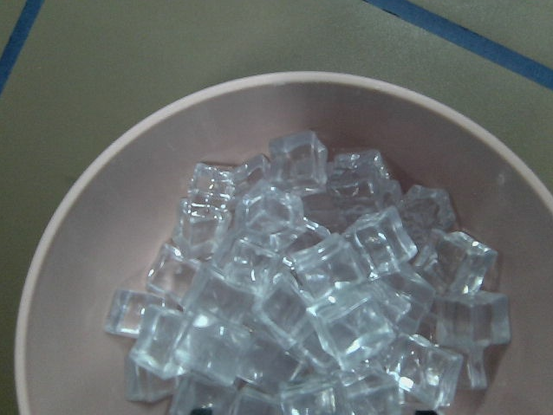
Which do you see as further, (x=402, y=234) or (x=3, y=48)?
(x=3, y=48)

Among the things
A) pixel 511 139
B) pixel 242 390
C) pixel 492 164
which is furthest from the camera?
pixel 511 139

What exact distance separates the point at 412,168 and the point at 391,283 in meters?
0.051

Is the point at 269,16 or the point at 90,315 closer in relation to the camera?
the point at 90,315

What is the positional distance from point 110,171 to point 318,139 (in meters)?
0.087

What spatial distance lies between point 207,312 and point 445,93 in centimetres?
17.3

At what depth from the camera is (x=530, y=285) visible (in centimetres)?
15.5

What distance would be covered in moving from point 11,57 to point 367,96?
0.731 feet

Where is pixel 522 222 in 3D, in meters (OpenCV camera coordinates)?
(0.089, 0.005, 0.145)

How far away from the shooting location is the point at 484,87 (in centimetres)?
22.3

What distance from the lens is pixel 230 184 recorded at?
0.185 meters

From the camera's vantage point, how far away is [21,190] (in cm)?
24.2

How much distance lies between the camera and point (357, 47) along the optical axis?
0.226 meters

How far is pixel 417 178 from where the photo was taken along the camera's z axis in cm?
17.5

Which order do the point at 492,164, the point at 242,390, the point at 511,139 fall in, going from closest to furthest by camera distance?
1. the point at 492,164
2. the point at 242,390
3. the point at 511,139

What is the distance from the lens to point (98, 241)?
0.162 meters

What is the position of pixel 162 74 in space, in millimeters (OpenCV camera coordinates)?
(-67, -78, 234)

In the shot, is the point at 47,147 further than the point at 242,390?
Yes

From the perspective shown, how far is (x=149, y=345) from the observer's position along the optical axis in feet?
0.576

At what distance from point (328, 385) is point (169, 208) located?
0.106 meters

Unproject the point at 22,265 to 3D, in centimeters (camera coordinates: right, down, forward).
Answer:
(-15.4, 3.5, 24.3)

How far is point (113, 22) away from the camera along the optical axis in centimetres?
23.5

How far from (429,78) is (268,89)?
0.128 meters
